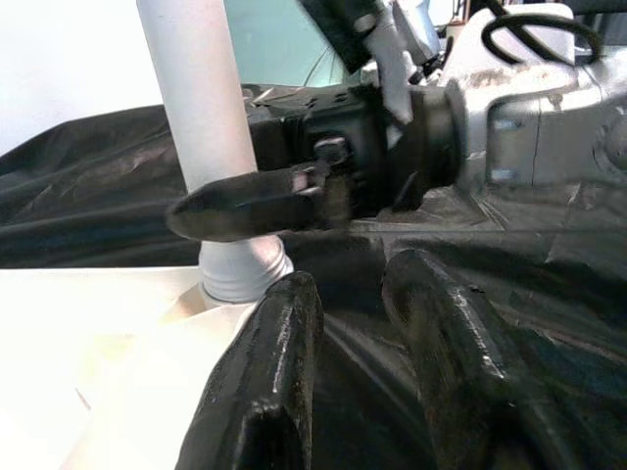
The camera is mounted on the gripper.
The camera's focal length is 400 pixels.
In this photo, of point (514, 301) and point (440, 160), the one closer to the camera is point (440, 160).
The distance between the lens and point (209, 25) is 6.2 inches.
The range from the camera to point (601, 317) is 9.3 inches.
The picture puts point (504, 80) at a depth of 6.7 inches.
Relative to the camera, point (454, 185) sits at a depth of 7.5 inches.
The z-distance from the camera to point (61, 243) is 13.1 inches.
